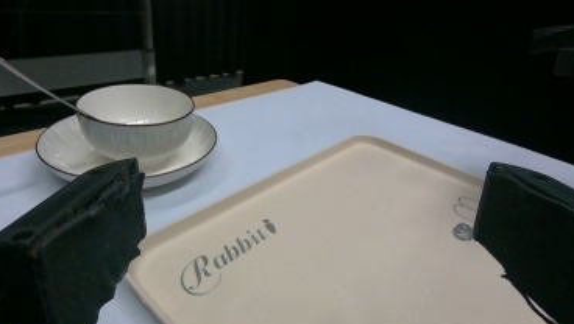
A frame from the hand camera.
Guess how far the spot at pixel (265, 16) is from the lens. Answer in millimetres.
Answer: Somewhere near 1528 mm.
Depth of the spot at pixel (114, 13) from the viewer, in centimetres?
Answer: Maybe 165.5 cm.
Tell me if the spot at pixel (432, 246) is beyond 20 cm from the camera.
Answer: Yes
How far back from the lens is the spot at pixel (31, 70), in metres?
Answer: The spot at pixel (31, 70) sits about 1.456 m away.
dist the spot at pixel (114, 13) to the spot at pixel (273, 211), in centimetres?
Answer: It comes to 176.4 cm.
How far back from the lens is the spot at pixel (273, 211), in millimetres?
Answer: Approximately 328 mm.
